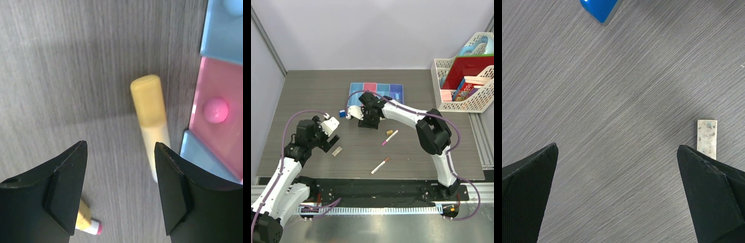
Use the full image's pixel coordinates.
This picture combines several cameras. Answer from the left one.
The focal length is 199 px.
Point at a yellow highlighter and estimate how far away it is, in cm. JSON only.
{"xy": [149, 119], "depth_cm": 16.3}
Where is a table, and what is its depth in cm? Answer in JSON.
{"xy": [37, 76], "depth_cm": 14.5}
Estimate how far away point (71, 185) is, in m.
0.10
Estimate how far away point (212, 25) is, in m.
0.15
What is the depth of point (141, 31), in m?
0.15
